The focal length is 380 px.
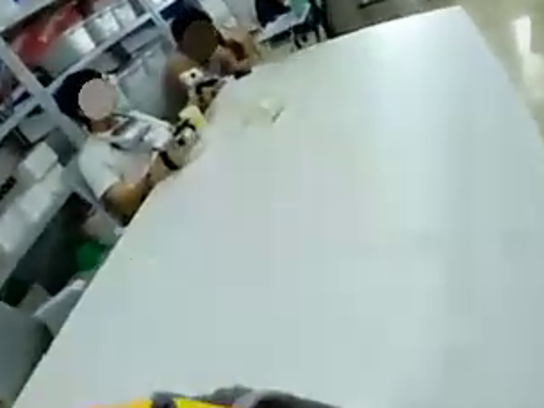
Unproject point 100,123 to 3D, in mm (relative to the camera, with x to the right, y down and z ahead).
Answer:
(-711, -353, 1447)

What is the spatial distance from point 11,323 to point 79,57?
1.960 m

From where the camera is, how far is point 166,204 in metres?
1.136

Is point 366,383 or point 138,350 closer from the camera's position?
point 366,383

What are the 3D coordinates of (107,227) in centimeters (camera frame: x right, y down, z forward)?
(-110.9, 15.3, 236.9)

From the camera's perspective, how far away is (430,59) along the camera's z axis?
3.426 ft

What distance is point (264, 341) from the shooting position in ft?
2.000

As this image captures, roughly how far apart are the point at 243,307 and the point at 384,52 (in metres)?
1.019

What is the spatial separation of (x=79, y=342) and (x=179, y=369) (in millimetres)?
365

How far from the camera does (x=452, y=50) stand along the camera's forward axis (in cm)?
102.7

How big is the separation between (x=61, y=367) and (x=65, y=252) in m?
2.088

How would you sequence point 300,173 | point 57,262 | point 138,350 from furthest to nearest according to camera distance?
1. point 57,262
2. point 300,173
3. point 138,350

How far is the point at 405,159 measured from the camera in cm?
78.5

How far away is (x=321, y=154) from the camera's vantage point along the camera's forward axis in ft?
3.110

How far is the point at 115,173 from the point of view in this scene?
1395mm

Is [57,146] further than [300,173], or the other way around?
[57,146]

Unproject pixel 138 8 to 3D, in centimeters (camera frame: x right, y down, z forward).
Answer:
(-113.0, -186.2, 299.6)

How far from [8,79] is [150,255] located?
7.792 ft

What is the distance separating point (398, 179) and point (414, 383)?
1.396 feet

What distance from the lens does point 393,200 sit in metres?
0.721

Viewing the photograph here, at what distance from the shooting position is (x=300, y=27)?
1.694 m

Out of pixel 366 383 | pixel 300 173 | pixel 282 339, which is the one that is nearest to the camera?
pixel 366 383
